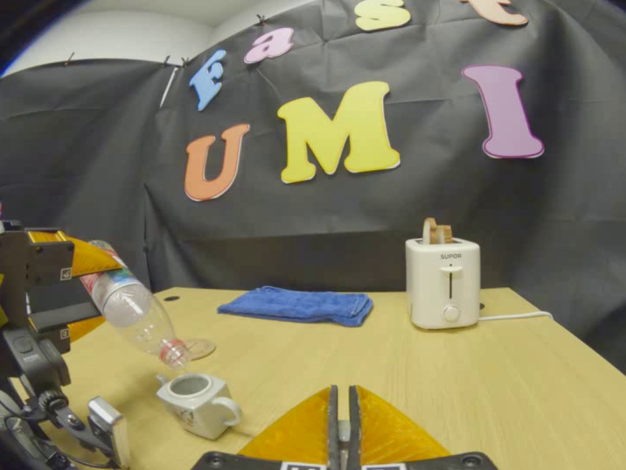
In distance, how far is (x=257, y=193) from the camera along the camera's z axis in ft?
2.890

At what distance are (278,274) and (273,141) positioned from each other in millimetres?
488

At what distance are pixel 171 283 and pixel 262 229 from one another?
55.2cm

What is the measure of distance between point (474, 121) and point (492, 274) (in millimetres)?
429

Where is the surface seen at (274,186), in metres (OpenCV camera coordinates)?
(-0.120, -0.171, 0.854)

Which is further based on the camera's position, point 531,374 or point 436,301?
point 436,301

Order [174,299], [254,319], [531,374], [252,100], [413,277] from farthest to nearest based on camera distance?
[252,100] → [174,299] → [254,319] → [413,277] → [531,374]

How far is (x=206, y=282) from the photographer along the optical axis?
97.4 cm

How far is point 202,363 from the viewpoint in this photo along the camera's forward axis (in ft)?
1.212

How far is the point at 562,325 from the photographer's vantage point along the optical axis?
433 mm

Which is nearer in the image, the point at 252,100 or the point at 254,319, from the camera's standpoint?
the point at 254,319

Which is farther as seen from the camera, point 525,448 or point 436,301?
point 436,301

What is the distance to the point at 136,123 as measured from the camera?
107.9 cm

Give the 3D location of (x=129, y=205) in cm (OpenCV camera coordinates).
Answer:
(-83.0, -17.8, 105.5)

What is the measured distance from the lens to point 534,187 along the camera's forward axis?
475mm

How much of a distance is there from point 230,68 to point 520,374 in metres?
1.458

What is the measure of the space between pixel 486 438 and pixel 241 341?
42.2cm

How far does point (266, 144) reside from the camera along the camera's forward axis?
886 millimetres

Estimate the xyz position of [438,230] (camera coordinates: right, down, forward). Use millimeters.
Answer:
(239, -14, 496)

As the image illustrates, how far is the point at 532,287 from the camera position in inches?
19.73

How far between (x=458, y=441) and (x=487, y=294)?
1.638 feet

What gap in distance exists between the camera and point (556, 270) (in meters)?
0.458

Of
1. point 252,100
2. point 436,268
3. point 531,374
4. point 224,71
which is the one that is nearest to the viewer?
point 531,374
